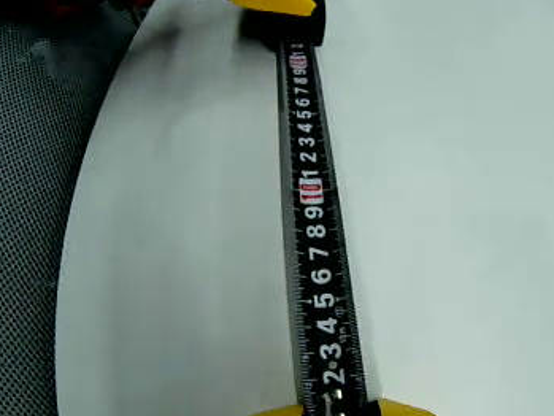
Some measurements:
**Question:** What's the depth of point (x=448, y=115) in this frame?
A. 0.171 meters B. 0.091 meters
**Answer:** A.

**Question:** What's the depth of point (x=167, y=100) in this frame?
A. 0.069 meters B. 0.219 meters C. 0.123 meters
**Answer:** B.

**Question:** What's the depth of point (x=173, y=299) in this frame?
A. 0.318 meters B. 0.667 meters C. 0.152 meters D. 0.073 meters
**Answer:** C.

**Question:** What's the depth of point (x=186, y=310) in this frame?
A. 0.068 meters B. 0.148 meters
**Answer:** B.

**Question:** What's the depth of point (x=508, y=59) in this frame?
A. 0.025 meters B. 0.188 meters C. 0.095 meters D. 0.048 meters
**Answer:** B.

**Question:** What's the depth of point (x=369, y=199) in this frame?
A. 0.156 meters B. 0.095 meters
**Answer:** A.

